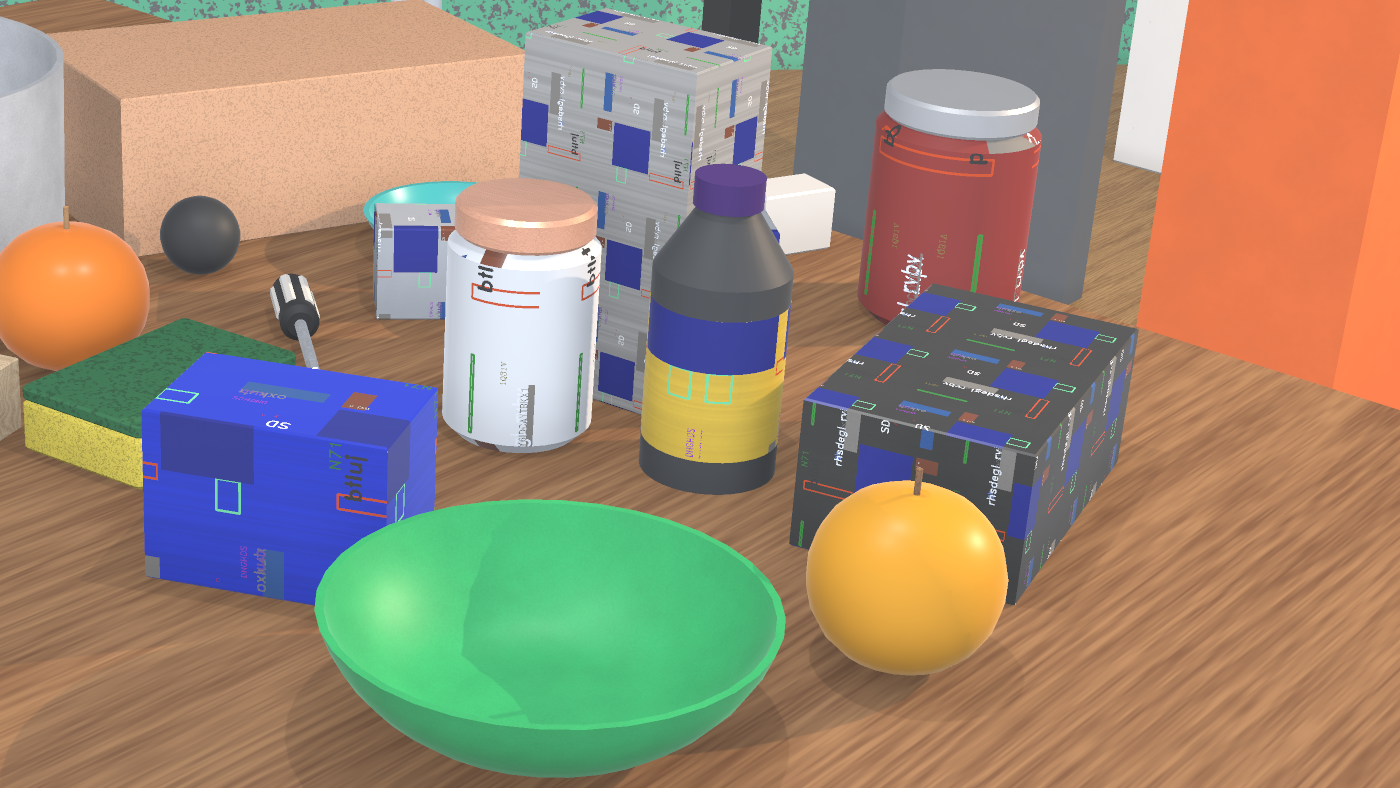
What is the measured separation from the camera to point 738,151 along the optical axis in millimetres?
1029

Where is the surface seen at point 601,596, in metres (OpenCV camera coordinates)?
(-0.037, 0.075, 0.857)

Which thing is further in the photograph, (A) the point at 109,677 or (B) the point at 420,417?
(B) the point at 420,417

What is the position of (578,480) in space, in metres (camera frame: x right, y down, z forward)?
(-0.052, 0.037, 0.985)

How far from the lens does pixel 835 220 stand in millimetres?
3341

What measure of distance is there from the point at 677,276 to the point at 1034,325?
0.549 ft

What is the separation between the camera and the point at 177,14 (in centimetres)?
378.9

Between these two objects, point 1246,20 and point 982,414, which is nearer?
point 982,414

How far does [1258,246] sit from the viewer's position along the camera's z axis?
6.950ft

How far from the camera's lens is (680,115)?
38.97 inches

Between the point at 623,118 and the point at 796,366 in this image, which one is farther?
the point at 796,366

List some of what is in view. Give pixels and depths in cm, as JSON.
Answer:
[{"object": "box", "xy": [278, 472], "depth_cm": 85.0}, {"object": "jar", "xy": [949, 188], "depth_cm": 112.9}]

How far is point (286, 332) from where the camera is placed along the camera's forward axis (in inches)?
43.14

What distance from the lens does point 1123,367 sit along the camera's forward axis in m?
1.00

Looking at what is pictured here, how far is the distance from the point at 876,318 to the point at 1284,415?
21.0 centimetres

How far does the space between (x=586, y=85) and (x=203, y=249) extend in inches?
9.82

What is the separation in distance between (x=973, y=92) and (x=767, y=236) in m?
0.23

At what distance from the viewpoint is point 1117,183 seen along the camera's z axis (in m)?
3.69
